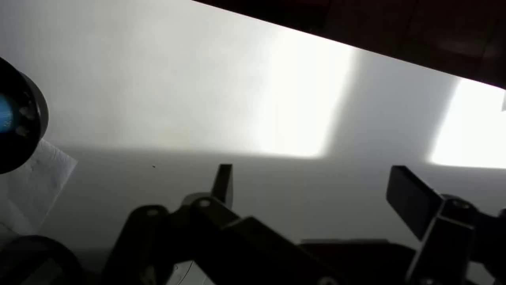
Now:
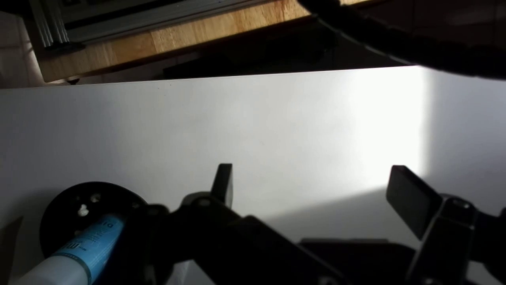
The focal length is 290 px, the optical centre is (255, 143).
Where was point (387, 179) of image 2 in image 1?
[288, 148]
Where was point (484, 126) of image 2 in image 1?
[393, 124]
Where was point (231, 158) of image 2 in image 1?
[139, 81]
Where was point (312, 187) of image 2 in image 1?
[213, 135]
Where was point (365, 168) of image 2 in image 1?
[270, 130]
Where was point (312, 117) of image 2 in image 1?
[231, 63]
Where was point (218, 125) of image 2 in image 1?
[133, 42]
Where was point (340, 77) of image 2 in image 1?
[268, 30]
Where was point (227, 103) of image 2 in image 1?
[148, 21]
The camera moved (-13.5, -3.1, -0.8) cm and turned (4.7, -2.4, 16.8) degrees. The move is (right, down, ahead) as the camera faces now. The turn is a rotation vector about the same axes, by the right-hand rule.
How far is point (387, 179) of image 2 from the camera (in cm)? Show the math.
Match in image 1: (288, 148)
Lens distortion: small
With the camera's turn undone = (288, 148) rotated by (-4.7, 2.4, -16.8) degrees = (304, 160)
Parallax in x = 304 - 387 = -83 px
Pixels from centre = 304 - 255 = 49 px
Depth = (focal length * move right - pixels from centre * move ahead) / parallax = (290 * (-13.5) - 49 * (-0.8)) / (-83) = (-3915 - (-39.2)) / (-83) = -3875.8 / (-83) = 46.7 cm
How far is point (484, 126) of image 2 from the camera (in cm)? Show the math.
Match in image 1: (393, 124)
Lens distortion: small
With the camera's turn undone = (393, 124) rotated by (-4.7, 2.4, -16.8) degrees = (399, 106)
Parallax in x = 399 - 484 = -85 px
Pixels from centre = 399 - 255 = 144 px
Depth = (focal length * move right - pixels from centre * move ahead) / parallax = (290 * (-13.5) - 144 * (-0.8)) / (-85) = (-3915 - (-115.2)) / (-85) = -3799.8 / (-85) = 44.7 cm
